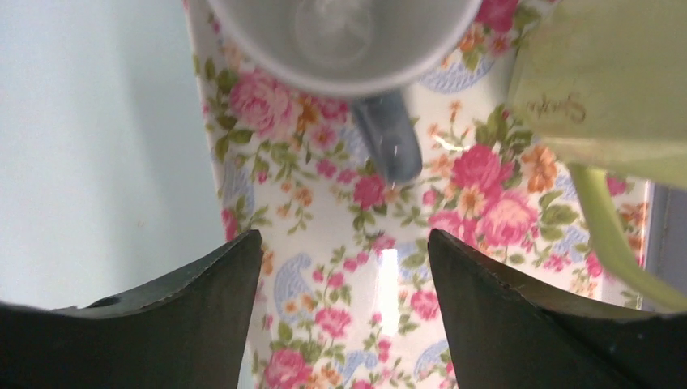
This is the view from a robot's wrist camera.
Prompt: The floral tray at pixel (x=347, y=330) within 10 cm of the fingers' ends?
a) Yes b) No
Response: a)

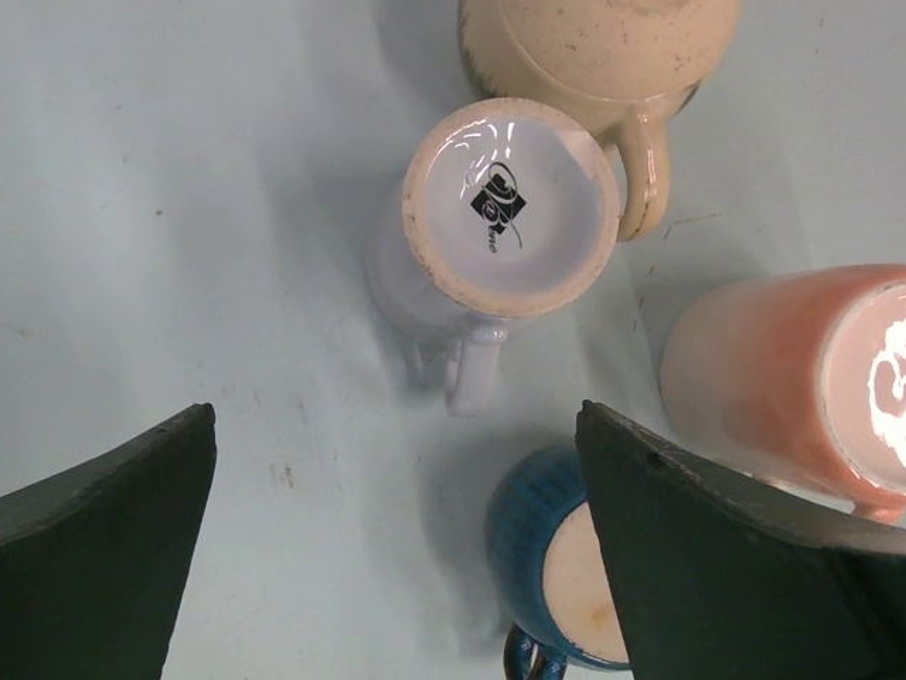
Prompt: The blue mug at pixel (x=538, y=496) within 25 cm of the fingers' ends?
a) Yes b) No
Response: a)

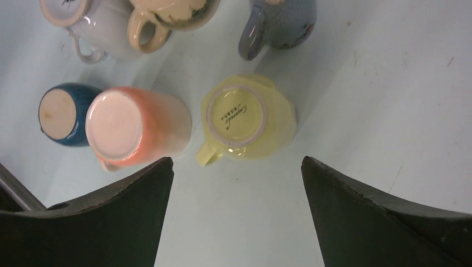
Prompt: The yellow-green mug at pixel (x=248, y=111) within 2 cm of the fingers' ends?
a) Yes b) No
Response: b)

